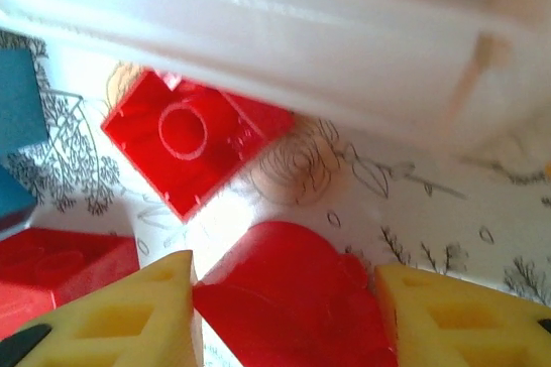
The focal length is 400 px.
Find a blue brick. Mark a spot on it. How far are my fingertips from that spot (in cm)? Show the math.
Where the fingertips would meet: pixel (294, 277), depth ≈ 9.3 cm
Blue brick: pixel (2, 105), depth ≈ 11.8 cm
Ahead = object depth - fingertip depth = 11.8 - 9.3 = 2.5 cm
Right of the fingertips ≈ -8.8 cm
Down from the fingertips ≈ -4.2 cm
Distance = sqrt(ahead^2 + right^2 + down^2) = sqrt(2.5^2 + (-8.8)^2 + (-4.2)^2) = 10.1 cm
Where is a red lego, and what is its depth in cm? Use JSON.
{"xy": [38, 269], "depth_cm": 11.1}
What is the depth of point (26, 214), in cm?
13.9
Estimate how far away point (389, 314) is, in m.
0.086
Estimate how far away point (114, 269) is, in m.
0.120
